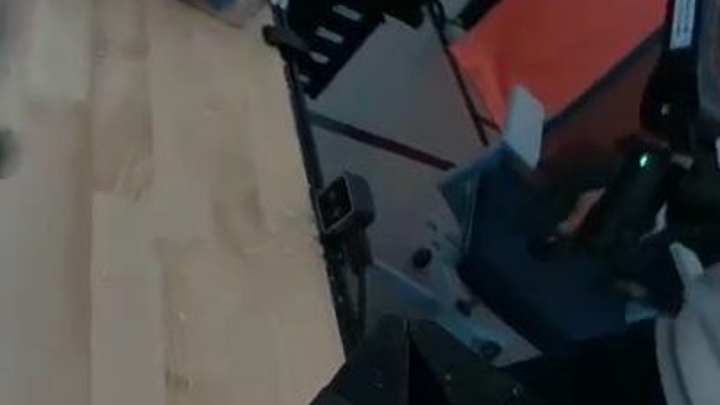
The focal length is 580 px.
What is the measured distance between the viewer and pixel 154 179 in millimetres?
452

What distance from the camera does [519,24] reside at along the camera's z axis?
3134 millimetres

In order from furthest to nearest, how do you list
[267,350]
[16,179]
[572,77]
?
[572,77]
[267,350]
[16,179]

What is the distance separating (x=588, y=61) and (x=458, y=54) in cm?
88.7

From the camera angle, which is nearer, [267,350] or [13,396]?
[13,396]

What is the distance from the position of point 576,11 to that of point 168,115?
2.76 metres

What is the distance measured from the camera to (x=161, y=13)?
57.1 centimetres

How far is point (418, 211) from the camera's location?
7.484 feet

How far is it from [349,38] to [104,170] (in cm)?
55.4

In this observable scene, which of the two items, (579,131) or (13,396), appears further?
(579,131)

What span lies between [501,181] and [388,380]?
1.44 metres

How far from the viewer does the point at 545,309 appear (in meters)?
1.27

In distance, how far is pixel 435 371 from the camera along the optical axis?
7.9 cm

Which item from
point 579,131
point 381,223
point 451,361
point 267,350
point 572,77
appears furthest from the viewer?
point 572,77

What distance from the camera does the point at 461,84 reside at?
10.675 ft

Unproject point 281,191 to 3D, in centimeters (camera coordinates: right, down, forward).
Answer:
(-7.2, -0.9, 53.3)

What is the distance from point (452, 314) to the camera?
1.67 m

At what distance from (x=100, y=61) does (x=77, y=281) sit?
0.683 feet

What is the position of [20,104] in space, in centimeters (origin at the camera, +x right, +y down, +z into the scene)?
(-24.3, -7.0, 41.6)

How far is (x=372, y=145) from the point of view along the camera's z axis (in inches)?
92.65

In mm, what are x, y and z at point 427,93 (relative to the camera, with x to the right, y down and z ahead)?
(336, -535, 2922)

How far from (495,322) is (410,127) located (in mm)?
1124

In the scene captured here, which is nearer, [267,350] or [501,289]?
[267,350]
